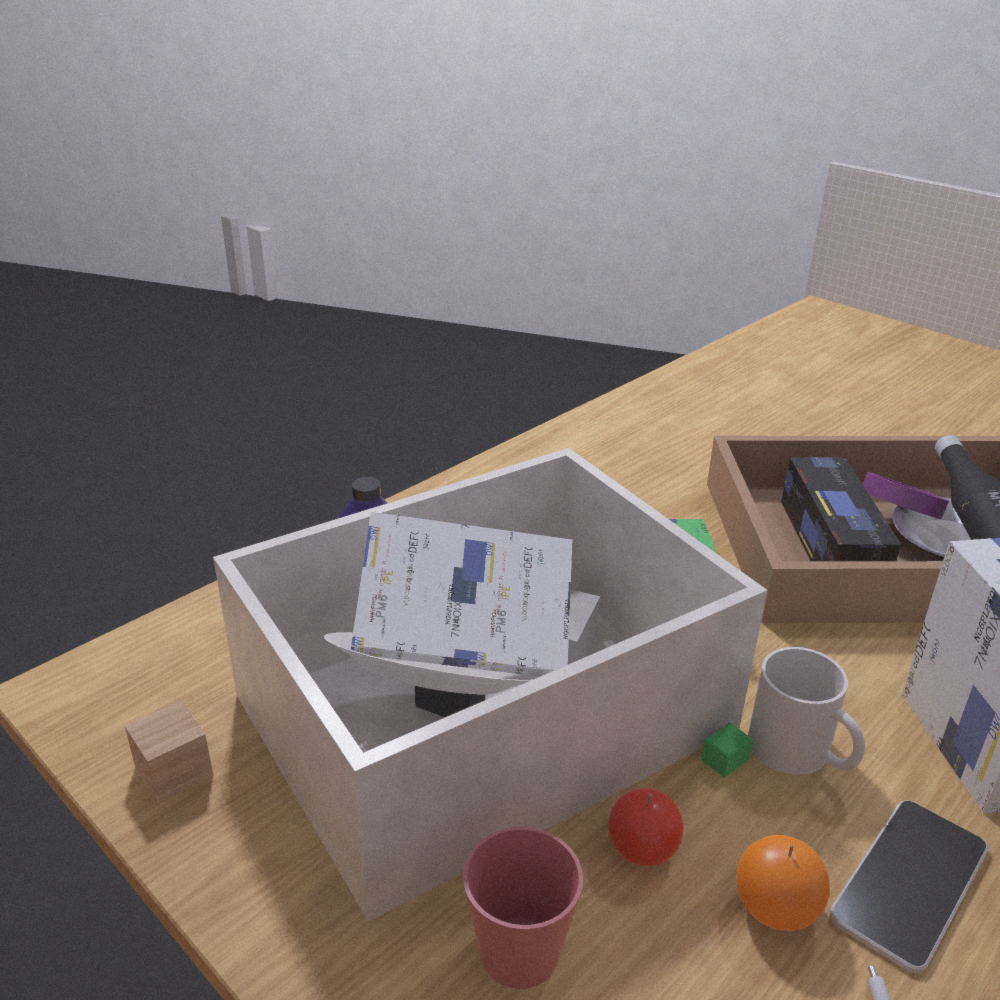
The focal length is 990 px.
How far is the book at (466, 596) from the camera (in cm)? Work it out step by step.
Real size: about 18.7 cm
Endpoints: (360, 582), (569, 611)
Size in pixels = sqrt((569 - 360)^2 + (611 - 582)^2) = 211 px
Depth = focal length * real size / size in pixels = 990 * 18.7 / 211 = 87.7 cm
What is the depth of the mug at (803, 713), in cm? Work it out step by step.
Real size: about 11.5 cm
Endpoints: (797, 647), (810, 772)
Size in pixels = sqrt((810 - 797)^2 + (772 - 647)^2) = 126 px
Depth = focal length * real size / size in pixels = 990 * 11.5 / 126 = 90.4 cm
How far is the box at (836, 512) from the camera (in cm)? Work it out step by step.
Real size: about 9.6 cm
Endpoints: (799, 537), (867, 493)
Size in pixels = sqrt((867 - 799)^2 + (537 - 493)^2) = 81 px
Depth = focal length * real size / size in pixels = 990 * 9.6 / 81 = 117.3 cm
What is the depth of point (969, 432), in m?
1.50
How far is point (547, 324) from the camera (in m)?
3.49
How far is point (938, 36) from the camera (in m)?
2.71
